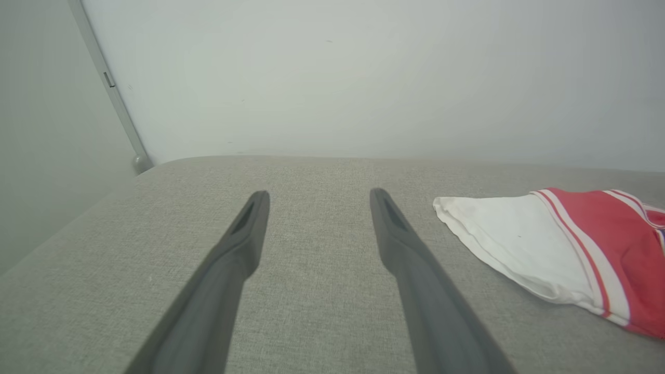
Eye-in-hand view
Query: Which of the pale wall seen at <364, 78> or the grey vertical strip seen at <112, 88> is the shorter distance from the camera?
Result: The pale wall
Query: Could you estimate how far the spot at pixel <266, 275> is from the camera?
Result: 21.5cm
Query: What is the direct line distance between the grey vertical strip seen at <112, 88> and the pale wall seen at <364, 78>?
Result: 62.0cm
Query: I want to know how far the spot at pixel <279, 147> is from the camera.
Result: 65.1cm
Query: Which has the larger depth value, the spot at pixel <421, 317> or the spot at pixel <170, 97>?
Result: The spot at pixel <170, 97>
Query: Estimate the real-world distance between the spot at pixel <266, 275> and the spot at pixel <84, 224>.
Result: 25.8cm
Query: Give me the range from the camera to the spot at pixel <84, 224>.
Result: 29.7cm
